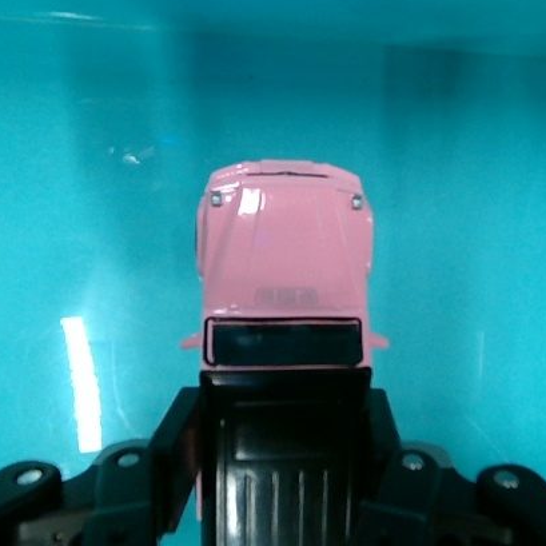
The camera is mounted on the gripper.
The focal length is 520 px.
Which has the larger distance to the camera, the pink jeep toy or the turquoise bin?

The turquoise bin

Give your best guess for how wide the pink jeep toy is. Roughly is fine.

About 5 cm

